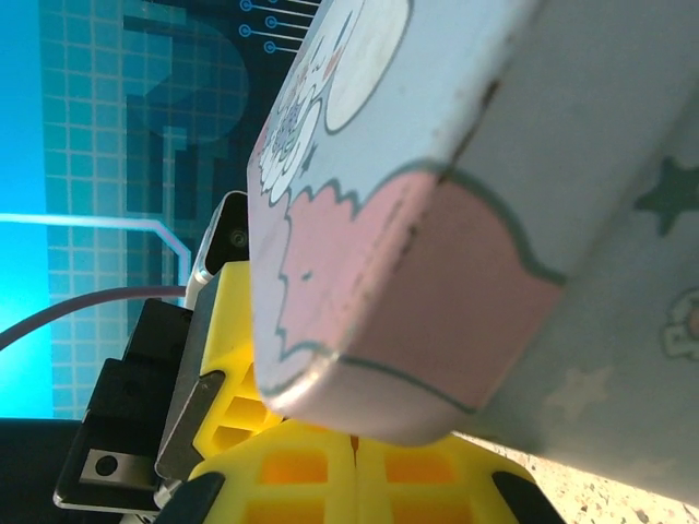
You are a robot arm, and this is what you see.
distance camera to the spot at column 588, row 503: 142 mm
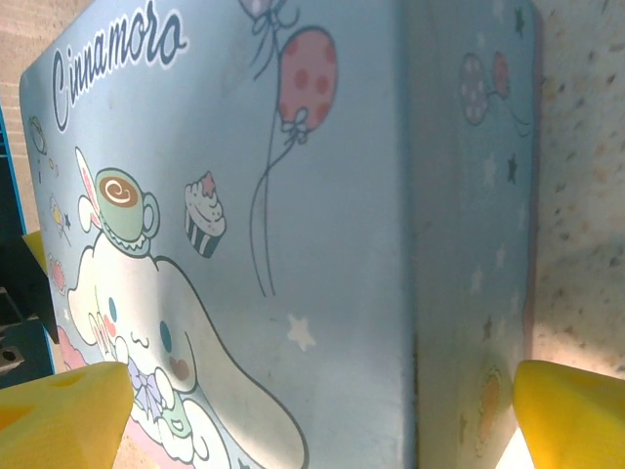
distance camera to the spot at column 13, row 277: 196 mm
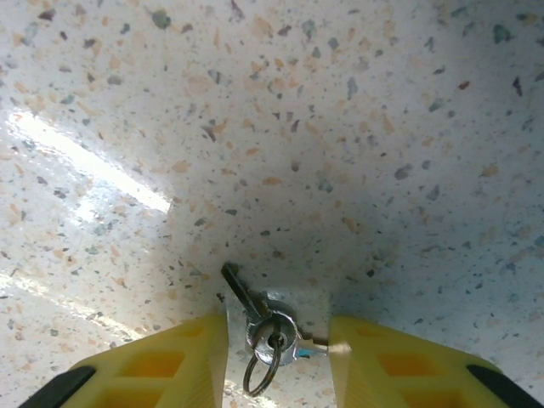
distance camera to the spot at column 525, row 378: 102 mm
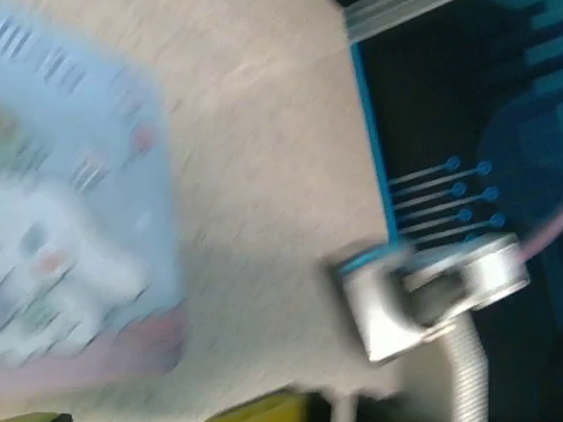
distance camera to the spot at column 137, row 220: 224 mm
